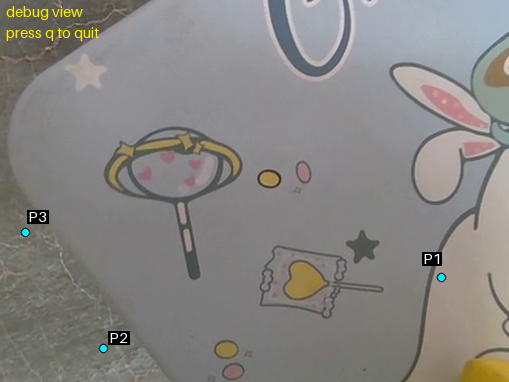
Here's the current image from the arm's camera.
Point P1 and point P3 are 11.7 centimeters apart.
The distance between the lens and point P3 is 14.3 centimeters.
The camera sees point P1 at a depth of 9.8 centimeters.
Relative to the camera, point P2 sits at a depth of 14.9 centimeters.
